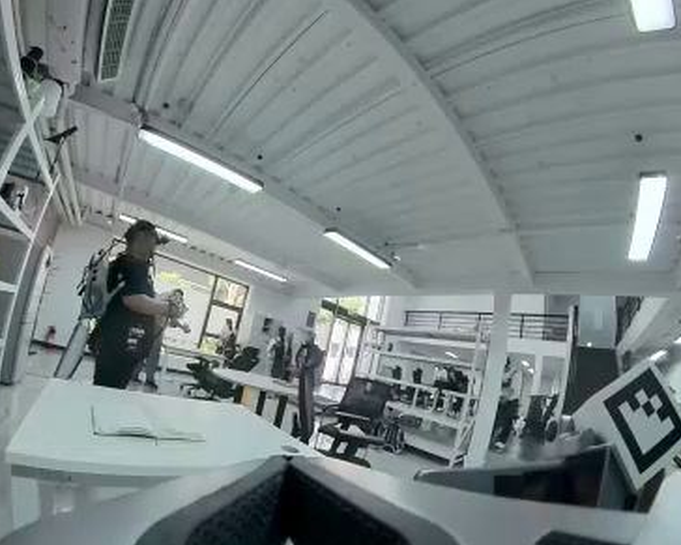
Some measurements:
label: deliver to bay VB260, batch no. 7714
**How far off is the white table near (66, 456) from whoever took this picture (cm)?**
28

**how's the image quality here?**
it's a bit soft and washed out, with wide-angle distortion bending the straight lines.

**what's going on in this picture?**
a person in dark clothes with gear on their back stands near a white table in a bright workshop-like room with office chairs and shelves.

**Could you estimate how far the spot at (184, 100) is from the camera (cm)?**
207

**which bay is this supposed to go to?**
it should go to bay VB260.

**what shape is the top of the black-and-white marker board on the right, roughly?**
a tilted square

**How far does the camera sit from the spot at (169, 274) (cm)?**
402

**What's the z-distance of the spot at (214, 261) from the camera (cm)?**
439

